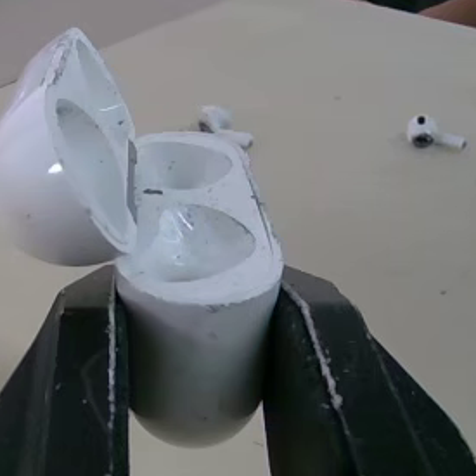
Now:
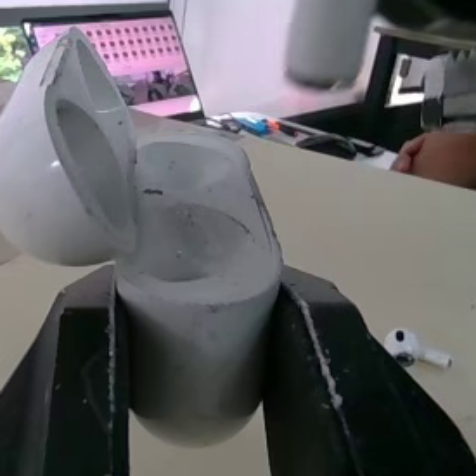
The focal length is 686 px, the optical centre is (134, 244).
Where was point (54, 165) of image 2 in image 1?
moved
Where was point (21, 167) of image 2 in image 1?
moved
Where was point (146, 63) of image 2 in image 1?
out of view
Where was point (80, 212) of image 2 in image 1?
moved
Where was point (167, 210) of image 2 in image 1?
moved
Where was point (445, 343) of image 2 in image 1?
[460, 134]
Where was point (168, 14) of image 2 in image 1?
out of view
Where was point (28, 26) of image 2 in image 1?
out of view
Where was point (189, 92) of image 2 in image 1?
out of view
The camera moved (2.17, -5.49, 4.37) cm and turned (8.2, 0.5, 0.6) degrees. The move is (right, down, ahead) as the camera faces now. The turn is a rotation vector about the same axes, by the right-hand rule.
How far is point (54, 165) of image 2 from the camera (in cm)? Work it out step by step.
Match in image 1: it moved, so can't triangulate
Depth by eye ≈ 6.6 cm
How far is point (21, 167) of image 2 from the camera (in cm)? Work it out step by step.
Match in image 1: it moved, so can't triangulate
Depth by eye ≈ 6.8 cm
